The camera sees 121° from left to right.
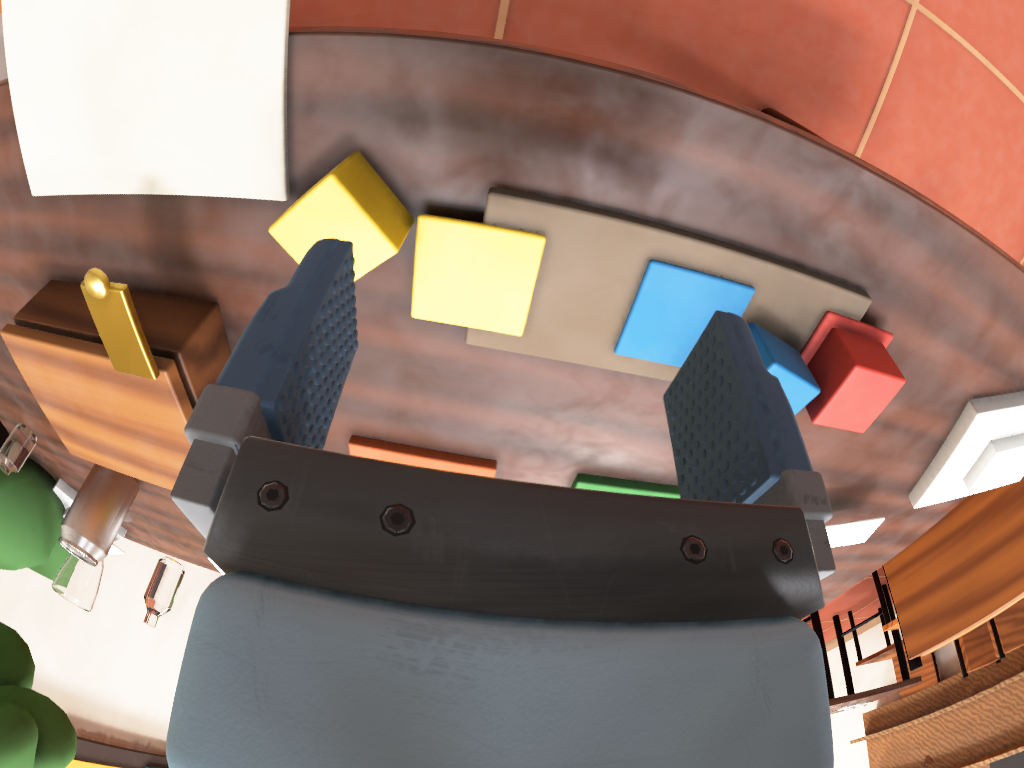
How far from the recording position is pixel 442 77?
0.575ft

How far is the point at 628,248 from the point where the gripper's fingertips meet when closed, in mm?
111

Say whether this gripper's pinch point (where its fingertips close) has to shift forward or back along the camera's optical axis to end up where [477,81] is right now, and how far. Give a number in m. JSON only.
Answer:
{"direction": "forward", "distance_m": 0.046}

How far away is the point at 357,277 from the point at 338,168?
51mm

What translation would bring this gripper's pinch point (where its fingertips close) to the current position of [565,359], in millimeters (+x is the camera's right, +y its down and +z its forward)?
(25, 2, 137)

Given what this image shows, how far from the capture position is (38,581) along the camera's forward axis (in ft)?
2.495

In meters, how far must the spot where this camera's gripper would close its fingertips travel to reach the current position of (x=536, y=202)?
0.099

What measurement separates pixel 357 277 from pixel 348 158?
5.5cm

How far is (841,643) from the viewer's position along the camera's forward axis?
2.607 meters

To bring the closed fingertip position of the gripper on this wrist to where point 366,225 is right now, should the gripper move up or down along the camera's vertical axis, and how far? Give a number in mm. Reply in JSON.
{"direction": "up", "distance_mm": 51}

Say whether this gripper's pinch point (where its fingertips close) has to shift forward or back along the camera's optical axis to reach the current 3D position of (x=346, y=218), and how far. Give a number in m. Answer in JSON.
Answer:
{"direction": "forward", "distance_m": 0.059}

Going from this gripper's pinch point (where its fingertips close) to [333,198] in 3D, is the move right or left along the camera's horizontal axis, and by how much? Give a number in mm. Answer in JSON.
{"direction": "left", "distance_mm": 79}

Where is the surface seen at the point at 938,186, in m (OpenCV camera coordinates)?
(1.045, -0.484, 0.791)

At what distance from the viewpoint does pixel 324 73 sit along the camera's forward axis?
0.173 metres

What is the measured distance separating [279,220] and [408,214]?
62 millimetres

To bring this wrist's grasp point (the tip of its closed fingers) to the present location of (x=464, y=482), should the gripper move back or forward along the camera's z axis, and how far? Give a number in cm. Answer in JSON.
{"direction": "back", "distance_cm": 6.3}

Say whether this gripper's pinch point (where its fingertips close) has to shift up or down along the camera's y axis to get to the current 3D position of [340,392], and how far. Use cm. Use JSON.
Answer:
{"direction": "down", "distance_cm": 1.8}

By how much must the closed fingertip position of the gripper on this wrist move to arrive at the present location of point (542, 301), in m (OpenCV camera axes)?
(0.011, -0.026, 0.111)

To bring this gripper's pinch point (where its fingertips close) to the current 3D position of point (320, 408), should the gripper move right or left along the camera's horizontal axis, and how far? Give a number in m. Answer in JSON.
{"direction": "left", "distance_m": 0.049}

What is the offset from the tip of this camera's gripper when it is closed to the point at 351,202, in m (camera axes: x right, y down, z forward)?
(-0.071, -0.059, 0.053)
